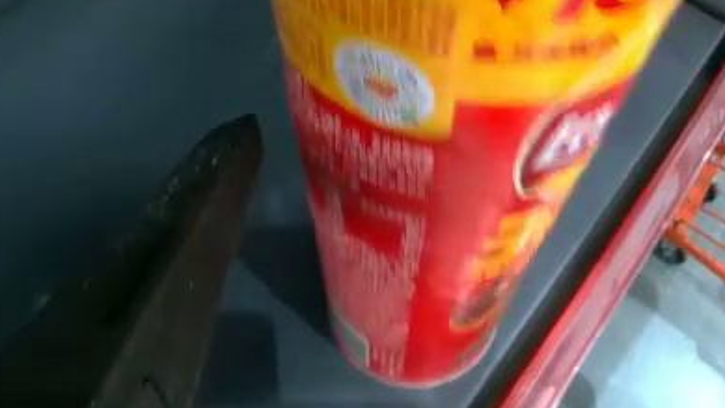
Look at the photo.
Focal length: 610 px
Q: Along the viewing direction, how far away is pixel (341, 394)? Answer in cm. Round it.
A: 22 cm
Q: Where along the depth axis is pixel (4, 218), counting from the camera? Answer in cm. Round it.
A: 26 cm
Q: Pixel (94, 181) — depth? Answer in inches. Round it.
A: 10 in
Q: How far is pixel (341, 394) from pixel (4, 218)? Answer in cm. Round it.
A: 15 cm
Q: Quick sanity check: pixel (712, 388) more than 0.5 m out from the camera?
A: yes
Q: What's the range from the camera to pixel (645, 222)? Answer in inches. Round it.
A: 11 in
